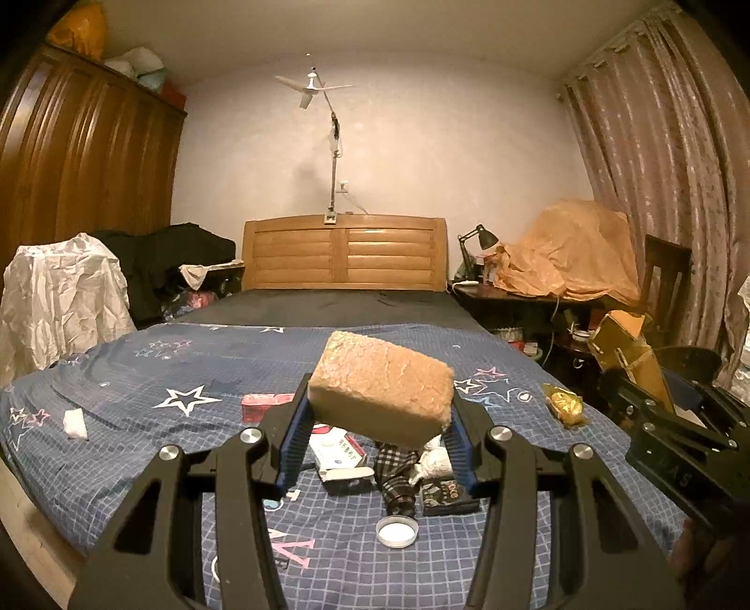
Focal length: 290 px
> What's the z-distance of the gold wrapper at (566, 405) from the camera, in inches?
15.5 inches
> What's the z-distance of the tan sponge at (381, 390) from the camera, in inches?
3.7 inches
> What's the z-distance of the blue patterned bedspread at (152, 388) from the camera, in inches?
19.0 inches
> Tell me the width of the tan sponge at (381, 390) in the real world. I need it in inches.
1.9 inches
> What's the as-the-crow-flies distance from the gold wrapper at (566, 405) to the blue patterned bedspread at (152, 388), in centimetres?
82.9 centimetres
